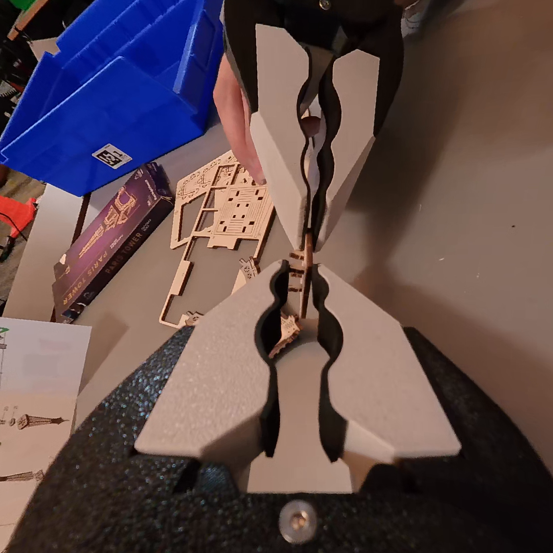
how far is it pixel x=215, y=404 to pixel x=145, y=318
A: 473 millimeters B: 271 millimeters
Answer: B: 271 millimeters
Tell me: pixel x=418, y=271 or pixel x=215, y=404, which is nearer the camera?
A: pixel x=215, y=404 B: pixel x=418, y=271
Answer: A: pixel x=215, y=404
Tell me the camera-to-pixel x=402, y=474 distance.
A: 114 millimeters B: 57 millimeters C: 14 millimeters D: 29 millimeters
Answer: B: 57 millimeters
